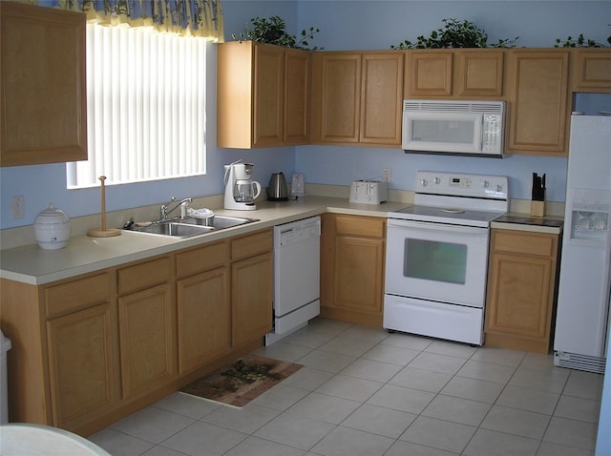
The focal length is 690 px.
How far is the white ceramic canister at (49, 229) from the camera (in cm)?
344.5
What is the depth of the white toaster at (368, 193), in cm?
545.7
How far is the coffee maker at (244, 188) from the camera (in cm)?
495.3
